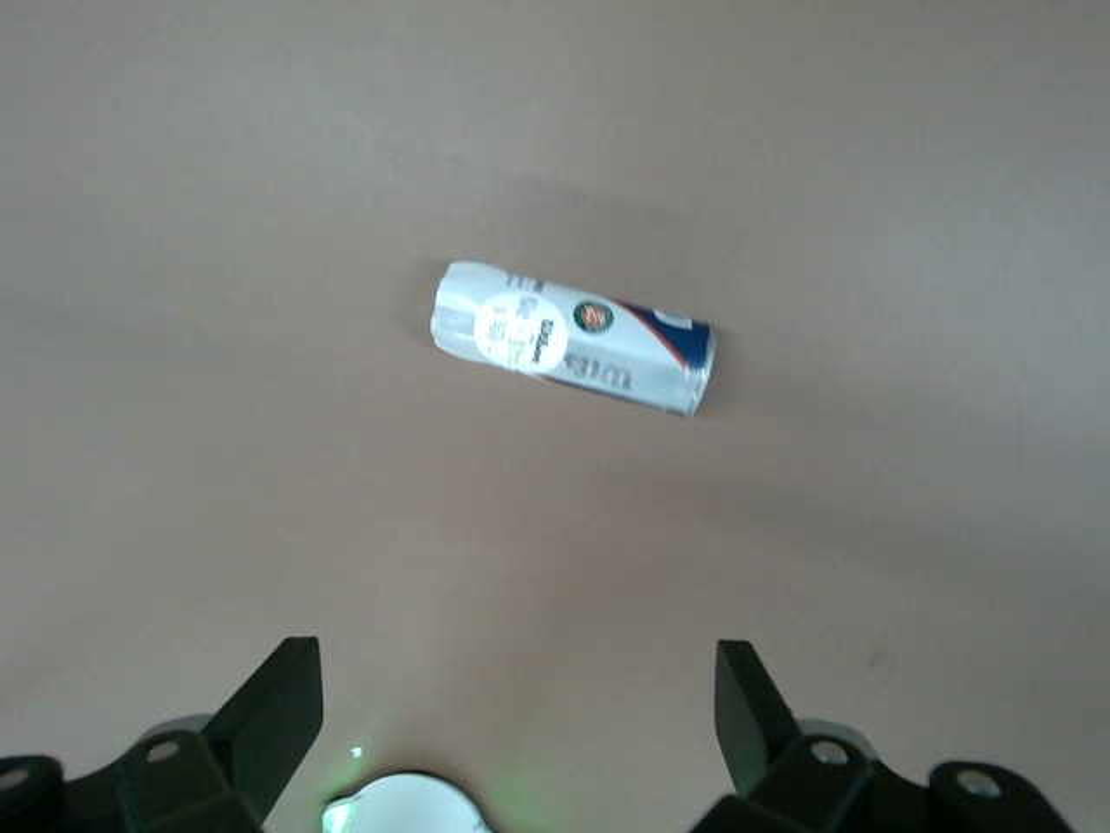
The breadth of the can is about 65 mm.
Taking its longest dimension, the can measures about 199 mm.
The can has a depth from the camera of 470 mm.
